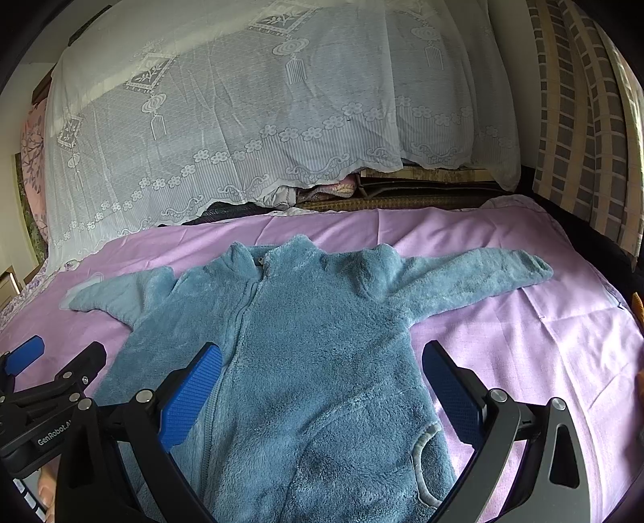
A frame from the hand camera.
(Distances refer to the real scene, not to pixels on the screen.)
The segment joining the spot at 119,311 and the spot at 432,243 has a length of 558 millimetres.
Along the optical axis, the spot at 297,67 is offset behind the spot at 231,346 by 235 millimetres.
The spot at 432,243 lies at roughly 403 millimetres from the camera.
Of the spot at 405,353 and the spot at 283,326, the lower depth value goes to the spot at 405,353.
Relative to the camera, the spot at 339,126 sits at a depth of 553 millimetres.
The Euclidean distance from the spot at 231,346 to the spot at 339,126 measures 566 millimetres.
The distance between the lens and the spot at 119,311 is 309 millimetres.
